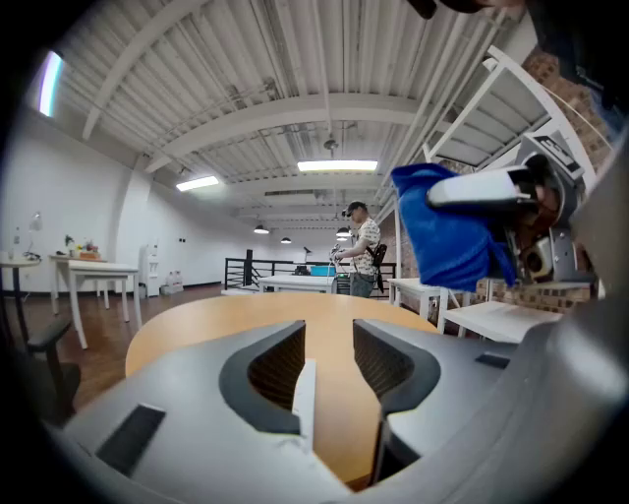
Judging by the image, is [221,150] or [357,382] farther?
[221,150]

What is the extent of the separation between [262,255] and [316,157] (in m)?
3.541

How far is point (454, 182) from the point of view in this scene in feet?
0.298

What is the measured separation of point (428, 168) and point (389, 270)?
3655 mm

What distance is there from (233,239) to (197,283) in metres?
1.796

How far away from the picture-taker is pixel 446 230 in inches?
3.78

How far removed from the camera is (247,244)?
4.874 m

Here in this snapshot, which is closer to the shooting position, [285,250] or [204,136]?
[204,136]

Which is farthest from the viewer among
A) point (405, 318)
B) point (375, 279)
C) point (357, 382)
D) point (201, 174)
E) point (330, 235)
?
point (330, 235)

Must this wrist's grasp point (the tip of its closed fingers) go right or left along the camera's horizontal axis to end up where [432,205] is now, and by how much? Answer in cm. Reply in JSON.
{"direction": "right", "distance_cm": 8.4}

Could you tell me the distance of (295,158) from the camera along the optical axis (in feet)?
8.473

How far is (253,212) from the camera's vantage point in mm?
4472

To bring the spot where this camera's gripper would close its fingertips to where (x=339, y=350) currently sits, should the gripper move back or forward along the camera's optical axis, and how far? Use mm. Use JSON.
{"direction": "forward", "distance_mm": 222}

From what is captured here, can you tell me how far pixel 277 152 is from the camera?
7.744 ft

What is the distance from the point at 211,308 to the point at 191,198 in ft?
13.402

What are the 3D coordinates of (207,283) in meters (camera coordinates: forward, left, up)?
(3.465, 3.179, -0.978)

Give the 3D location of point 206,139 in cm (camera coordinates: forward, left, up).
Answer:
(150.7, 165.0, 156.7)

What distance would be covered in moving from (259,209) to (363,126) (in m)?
3.785

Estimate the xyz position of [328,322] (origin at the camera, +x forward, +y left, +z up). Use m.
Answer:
(0.517, -0.024, -0.274)

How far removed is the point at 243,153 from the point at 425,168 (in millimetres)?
3177

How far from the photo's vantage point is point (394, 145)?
6.694 ft

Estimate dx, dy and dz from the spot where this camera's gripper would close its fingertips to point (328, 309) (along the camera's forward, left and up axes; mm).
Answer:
(561, -22, -234)

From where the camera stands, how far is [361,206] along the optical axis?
1.535m

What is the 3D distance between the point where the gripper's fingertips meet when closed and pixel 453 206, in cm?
12.9

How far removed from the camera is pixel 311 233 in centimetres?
476.7

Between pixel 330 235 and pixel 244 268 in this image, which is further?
pixel 330 235

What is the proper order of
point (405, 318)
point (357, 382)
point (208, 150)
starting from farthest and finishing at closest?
point (208, 150) → point (405, 318) → point (357, 382)
